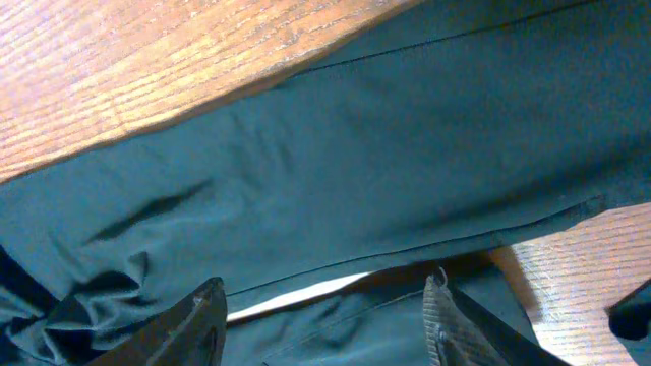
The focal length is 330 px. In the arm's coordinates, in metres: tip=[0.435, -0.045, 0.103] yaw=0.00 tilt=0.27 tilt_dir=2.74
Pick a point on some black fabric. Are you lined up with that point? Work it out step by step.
Black fabric: at (437, 148)
Spot straight below the gripper: (370, 182)
Error right in the picture ≈ 0.036 m
Error up in the picture ≈ 0.023 m
Picture right, in the arm's axes = (cos(yaw), sin(yaw)) = (cos(0.00), sin(0.00)) = (1.000, 0.000)
Picture up, in the arm's axes = (-sin(yaw), cos(yaw)) = (0.000, 1.000)
Move = error right * picture right + error up * picture up = 0.036 * (1.000, 0.000) + 0.023 * (0.000, 1.000) = (0.036, 0.023) m
Target = tip + move = (0.435, -0.045) + (0.036, 0.023) = (0.471, -0.022) m
Length of the move = sqrt(0.036^2 + 0.023^2) = 0.043 m
Lined up (within 0.02 m)? 0.043 >= 0.02, so no
